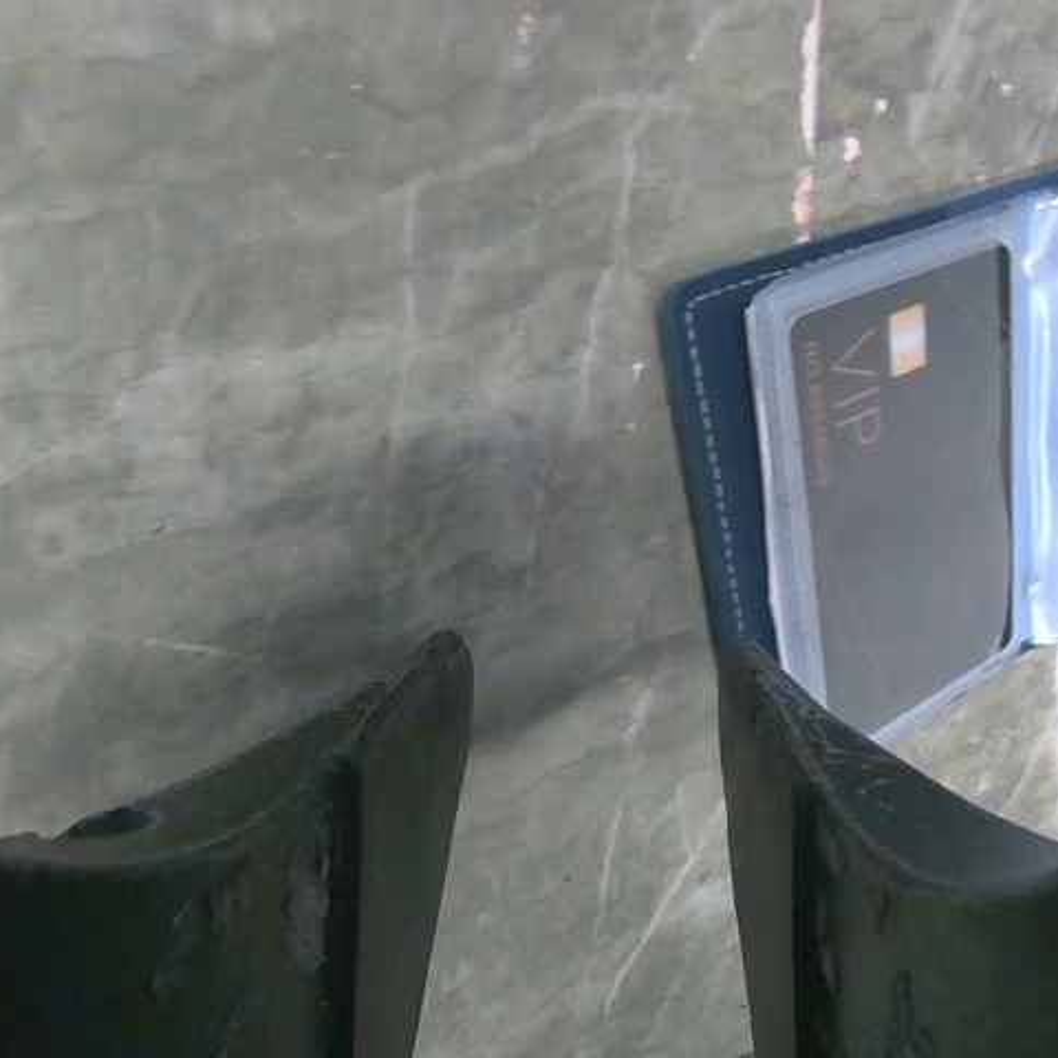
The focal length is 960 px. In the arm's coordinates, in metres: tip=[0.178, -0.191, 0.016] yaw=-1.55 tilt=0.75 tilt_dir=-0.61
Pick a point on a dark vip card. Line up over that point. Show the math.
Dark vip card: at (902, 351)
Where the gripper would land: (557, 619)
Offset right in the image ≈ 0.062 m
Offset up in the image ≈ 0.043 m
Image right, in the arm's axes = (cos(yaw), sin(yaw)) = (cos(-1.55), sin(-1.55)) = (0.021, -1.000)
Image up, in the arm's axes = (-sin(yaw), cos(yaw)) = (1.000, 0.021)
Move = offset right * image right + offset up * image up = 0.062 * (0.021, -1.000) + 0.043 * (1.000, 0.021) = (0.044, -0.061) m
New position = tip + move = (0.178, -0.191) + (0.044, -0.061) = (0.222, -0.252) m
Distance to move = sqrt(0.044^2 + (-0.061)^2) = 0.075 m
Lined up to begin with (within 0.02 m)? 0.075 >= 0.02, so no
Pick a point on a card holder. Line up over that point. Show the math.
Card holder: at (973, 380)
Where the gripper would land: (557, 619)
Offset right in the image ≈ 0.080 m
Offset up in the image ≈ 0.036 m
Image right, in the arm's axes = (cos(yaw), sin(yaw)) = (cos(-1.55), sin(-1.55)) = (0.021, -1.000)
Image up, in the arm's axes = (-sin(yaw), cos(yaw)) = (1.000, 0.021)
Move = offset right * image right + offset up * image up = 0.080 * (0.021, -1.000) + 0.036 * (1.000, 0.021) = (0.038, -0.079) m
New position = tip + move = (0.178, -0.191) + (0.038, -0.079) = (0.216, -0.270) m
Distance to move = sqrt(0.038^2 + (-0.079)^2) = 0.088 m
Lined up to begin with (within 0.02 m)? 0.088 >= 0.02, so no
